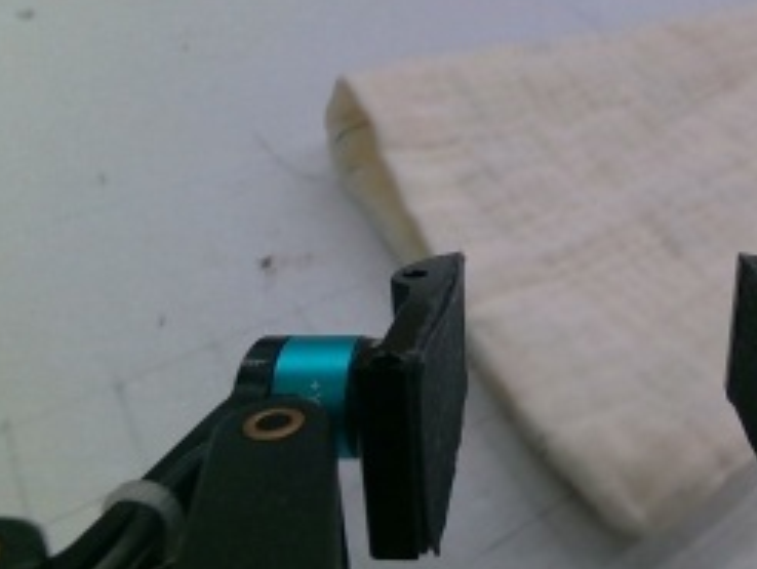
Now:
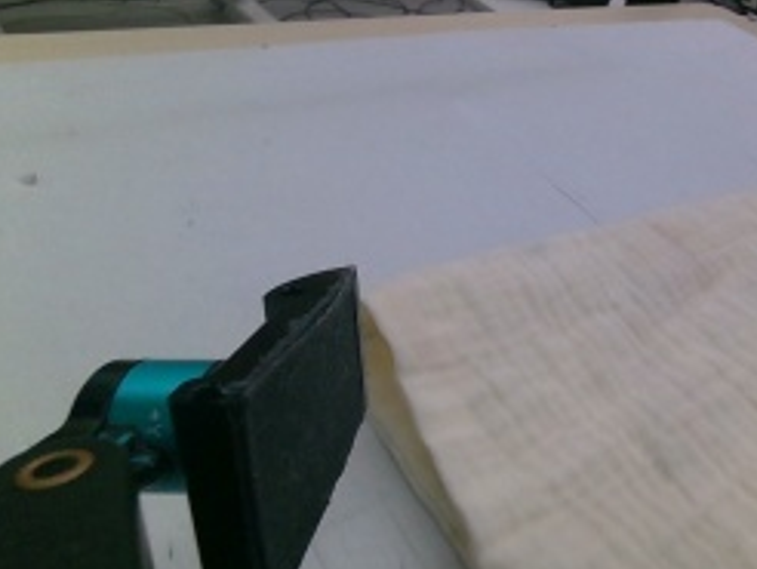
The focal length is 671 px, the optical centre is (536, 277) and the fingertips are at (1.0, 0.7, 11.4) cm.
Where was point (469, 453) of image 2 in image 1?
[457, 223]
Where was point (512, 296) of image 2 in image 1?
[510, 87]
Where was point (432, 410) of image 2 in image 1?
[417, 183]
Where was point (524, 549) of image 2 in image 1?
[512, 307]
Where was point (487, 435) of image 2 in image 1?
[478, 209]
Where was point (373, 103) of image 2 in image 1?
out of view
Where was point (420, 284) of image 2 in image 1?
[410, 71]
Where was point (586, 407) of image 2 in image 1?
[589, 191]
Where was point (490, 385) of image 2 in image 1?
[483, 166]
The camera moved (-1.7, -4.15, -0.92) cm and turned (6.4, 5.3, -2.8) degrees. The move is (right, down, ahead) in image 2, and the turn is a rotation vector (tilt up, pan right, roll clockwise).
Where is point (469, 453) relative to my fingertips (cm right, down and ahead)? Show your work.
Same point in image 1: (457, 223)
Lens distortion: small
Corrected for the turn = (457, 223) rotated by (-6.4, -5.3, 2.8) degrees = (394, 292)
Parallax in y = 292 - 453 = -161 px
Pixels from centre = 292 - 277 = 15 px
Depth = (focal length × move down - pixels from centre × move ahead) / parallax = (671 × (-4.15) - 15 × (-0.92)) / (-161) = (-2784.65 - (-13.8)) / (-161) = -2770.85 / (-161) = 17.2 cm
Right of the camera = (x - centre x) × depth / focal length = (469 - 536) × 17.2 / 671 = -1.7 cm
Down from the camera = (y - centre y) × depth / focal length = (453 - 277) × 17.2 / 671 = 4.5 cm
Offset = (right, down, depth) - fingertips = (-1.7, 4.5, 17.2) - (1.0, 0.7, 11.4) = (-2.7, 3.8, 5.8) cm
Between the fingers? no
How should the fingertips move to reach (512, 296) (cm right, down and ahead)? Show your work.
Same point in image 1: (510, 87)
Lens distortion: small
Corrected for the turn = (510, 87) rotated by (-6.4, -5.3, 2.8) degrees = (456, 162)
Parallax in y = 162 - 296 = -134 px
Pixels from centre = 162 - 277 = -115 px
Depth = (focal length × move down - pixels from centre × move ahead) / parallax = (671 × (-4.15) - (-115) × (-0.92)) / (-134) = (-2784.65 - 105.8) / (-134) = -2890.45 / (-134) = 21.6 cm
Right of the camera = (x - centre x) × depth / focal length = (512 - 536) × 21.6 / 671 = -0.8 cm
Down from the camera = (y - centre y) × depth / focal length = (296 - 277) × 21.6 / 671 = 0.6 cm
Offset = (right, down, depth) - fingertips = (-0.8, 0.6, 21.6) - (1.0, 0.7, 11.4) = (-1.8, -0.1, 10.2) cm
Between the fingers? no
